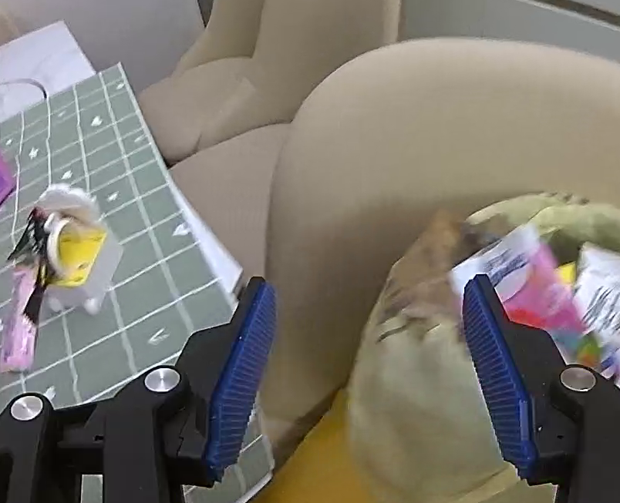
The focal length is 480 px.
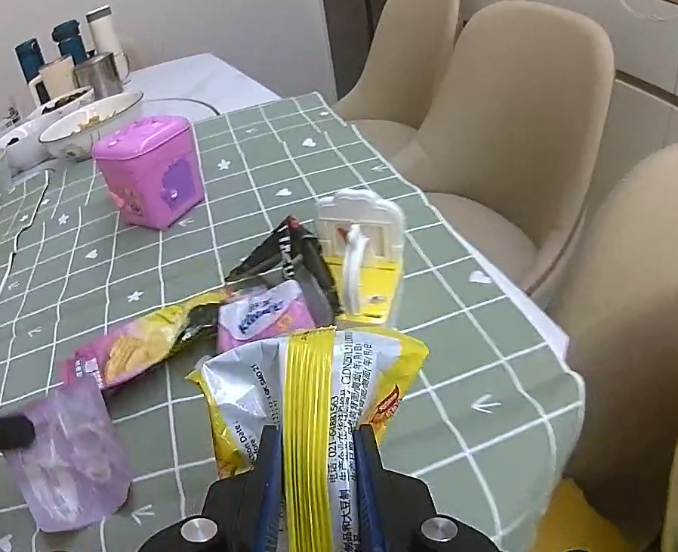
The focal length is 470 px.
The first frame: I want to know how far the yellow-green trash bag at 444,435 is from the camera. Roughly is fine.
19 cm
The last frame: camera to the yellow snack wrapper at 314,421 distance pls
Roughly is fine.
11 cm
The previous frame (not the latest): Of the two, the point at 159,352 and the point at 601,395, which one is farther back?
The point at 159,352
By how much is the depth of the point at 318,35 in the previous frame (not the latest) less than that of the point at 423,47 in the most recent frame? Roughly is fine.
24 cm
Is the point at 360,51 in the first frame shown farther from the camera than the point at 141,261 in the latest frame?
Yes
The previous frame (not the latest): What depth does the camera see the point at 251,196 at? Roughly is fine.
97 cm
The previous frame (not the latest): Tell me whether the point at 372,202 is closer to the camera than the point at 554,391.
No
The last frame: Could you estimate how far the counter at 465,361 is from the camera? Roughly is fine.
27 cm
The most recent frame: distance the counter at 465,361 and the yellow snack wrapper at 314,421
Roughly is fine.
18 cm
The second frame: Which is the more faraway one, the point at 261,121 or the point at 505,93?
The point at 505,93
